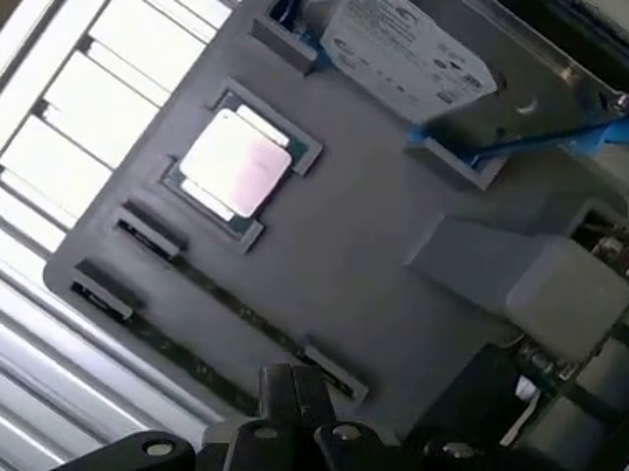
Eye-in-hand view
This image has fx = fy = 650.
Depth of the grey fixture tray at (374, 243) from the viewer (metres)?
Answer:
0.328
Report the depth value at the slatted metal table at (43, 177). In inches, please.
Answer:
12.4
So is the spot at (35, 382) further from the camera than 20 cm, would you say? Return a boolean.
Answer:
true
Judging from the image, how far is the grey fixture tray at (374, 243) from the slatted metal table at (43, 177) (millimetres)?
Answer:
169
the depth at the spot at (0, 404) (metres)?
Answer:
0.324
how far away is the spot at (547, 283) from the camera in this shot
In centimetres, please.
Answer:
19.4
